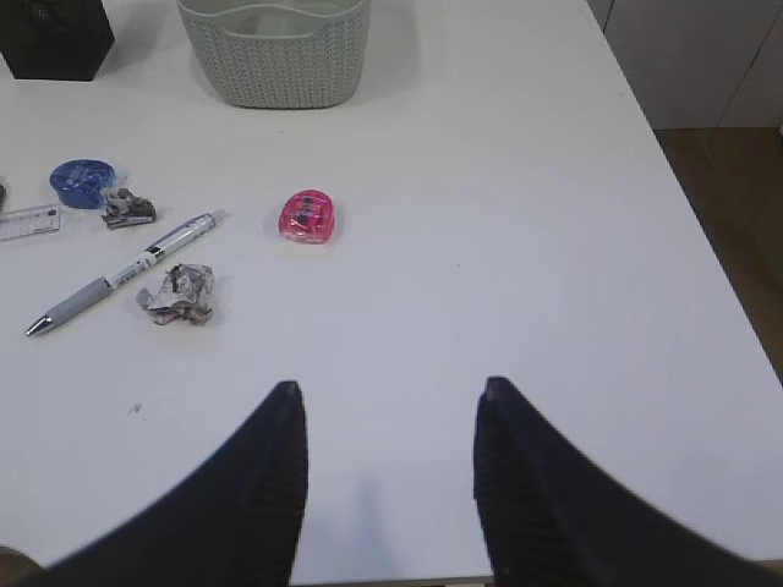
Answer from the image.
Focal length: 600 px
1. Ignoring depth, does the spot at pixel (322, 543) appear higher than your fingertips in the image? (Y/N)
N.
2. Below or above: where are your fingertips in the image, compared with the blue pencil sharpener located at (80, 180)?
Below.
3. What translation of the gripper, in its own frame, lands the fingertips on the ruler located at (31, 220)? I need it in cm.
Left: 24.8 cm, then down: 7.2 cm, then forward: 31.4 cm.
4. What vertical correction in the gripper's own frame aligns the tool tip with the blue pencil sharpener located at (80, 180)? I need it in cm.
Down: 5.0 cm.
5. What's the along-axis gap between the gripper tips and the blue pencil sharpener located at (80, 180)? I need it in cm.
About 33.8 cm.
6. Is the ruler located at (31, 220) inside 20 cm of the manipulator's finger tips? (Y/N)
N.
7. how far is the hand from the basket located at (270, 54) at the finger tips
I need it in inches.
About 16.3 in.
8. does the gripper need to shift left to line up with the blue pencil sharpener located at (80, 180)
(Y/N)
Y.
